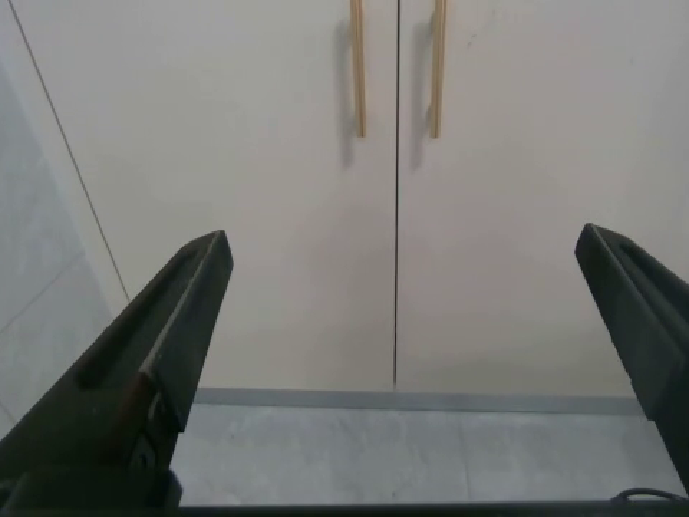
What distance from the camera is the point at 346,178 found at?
0.570 meters

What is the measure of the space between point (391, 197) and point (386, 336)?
23.5 cm

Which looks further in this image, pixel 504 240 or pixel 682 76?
pixel 504 240

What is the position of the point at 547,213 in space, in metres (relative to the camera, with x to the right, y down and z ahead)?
(0.255, -0.057, 0.571)

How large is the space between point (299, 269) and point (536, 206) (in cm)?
32.1

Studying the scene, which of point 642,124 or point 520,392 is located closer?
point 642,124

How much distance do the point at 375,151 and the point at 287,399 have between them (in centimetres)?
51.6

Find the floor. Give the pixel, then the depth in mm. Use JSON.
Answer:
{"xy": [388, 453], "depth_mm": 796}

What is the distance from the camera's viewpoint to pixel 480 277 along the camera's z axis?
0.635 metres

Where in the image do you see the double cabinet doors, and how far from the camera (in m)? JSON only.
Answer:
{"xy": [396, 187], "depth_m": 0.572}

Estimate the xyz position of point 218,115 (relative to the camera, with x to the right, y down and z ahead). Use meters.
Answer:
(-0.141, -0.162, 0.540)

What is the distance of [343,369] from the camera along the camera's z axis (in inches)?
29.85

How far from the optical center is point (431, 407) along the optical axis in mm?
841

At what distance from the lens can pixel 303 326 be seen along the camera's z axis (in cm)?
71.0

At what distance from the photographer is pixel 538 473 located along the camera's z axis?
75.5cm

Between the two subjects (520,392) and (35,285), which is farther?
(520,392)

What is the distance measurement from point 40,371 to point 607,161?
2.398ft

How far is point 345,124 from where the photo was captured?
0.533 m

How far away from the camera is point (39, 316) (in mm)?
589
